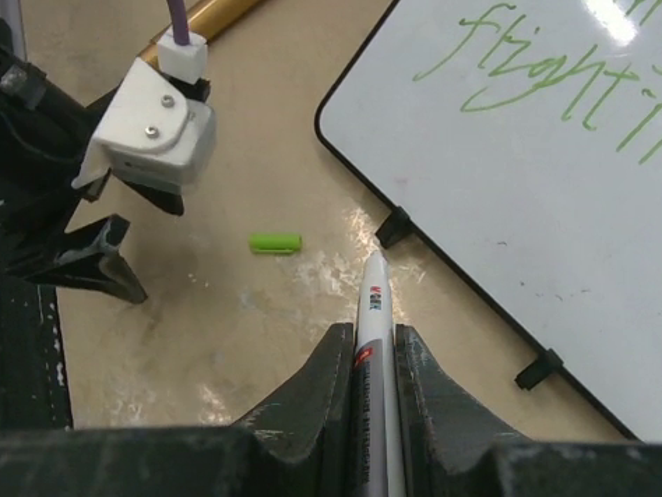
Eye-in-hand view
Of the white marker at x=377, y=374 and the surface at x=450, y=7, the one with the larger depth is the surface at x=450, y=7.
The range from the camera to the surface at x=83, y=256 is 29.6 cm.
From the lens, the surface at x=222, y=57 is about 55.9 cm away.
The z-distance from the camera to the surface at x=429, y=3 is 42.3 cm.
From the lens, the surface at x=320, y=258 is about 44.1 cm away.
